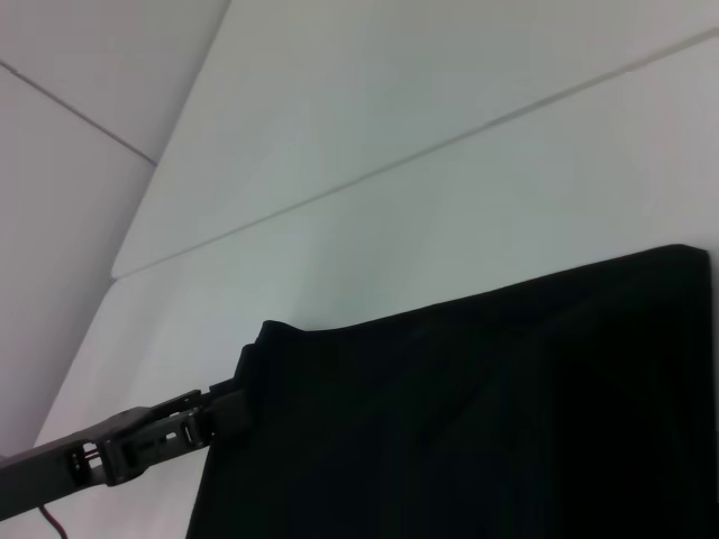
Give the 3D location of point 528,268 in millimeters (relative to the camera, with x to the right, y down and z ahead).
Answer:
(77, -2, 325)

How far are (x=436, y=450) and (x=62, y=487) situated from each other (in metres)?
0.20

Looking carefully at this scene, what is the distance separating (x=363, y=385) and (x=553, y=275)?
11.8 cm

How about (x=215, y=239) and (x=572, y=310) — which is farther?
(x=215, y=239)

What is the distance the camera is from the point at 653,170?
30.1 cm

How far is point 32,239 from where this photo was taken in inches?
31.45

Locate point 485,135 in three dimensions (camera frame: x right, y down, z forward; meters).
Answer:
(0.071, -0.081, 0.403)

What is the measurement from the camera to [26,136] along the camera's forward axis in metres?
0.80

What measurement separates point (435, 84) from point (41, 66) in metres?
0.57

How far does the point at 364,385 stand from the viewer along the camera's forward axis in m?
0.36

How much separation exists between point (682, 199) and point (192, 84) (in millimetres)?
815

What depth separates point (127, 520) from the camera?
0.49 metres

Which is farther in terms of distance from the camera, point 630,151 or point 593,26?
point 593,26

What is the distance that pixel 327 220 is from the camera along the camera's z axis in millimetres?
492

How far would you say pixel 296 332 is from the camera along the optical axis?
0.43m

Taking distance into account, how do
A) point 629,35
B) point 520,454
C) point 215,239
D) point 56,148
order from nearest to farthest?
1. point 520,454
2. point 629,35
3. point 215,239
4. point 56,148

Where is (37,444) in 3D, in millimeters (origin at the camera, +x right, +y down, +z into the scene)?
(-340, 178, 712)

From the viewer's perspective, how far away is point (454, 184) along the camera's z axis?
0.40m

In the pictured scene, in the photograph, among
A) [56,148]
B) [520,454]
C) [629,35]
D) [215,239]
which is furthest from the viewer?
[56,148]

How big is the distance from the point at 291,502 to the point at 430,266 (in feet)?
0.48

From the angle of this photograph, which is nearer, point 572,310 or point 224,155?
point 572,310

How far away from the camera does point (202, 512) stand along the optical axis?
409mm

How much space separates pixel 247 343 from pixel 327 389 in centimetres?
12.5
